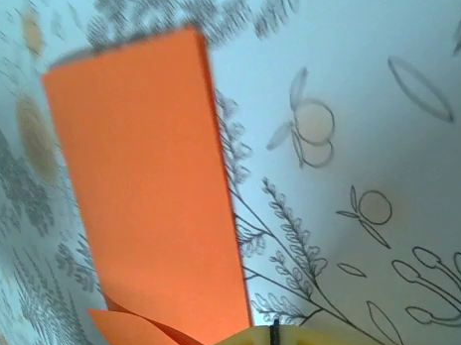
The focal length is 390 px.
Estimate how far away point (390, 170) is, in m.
0.069
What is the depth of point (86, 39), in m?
0.124
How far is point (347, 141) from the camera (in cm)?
7.3
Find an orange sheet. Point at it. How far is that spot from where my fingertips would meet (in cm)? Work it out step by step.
Where the fingertips would meet: pixel (275, 344), depth ≈ 9.3 cm
Orange sheet: pixel (133, 110), depth ≈ 11.7 cm
Forward = object depth − fingertip depth = 11.7 − 9.3 = 2.4 cm
Right of the fingertips ≈ -4.3 cm
Down from the fingertips ≈ -6.2 cm
Distance = √(forward² + right² + down²) = √(2.4² + (-4.3)² + (-6.2)²) = 7.9 cm
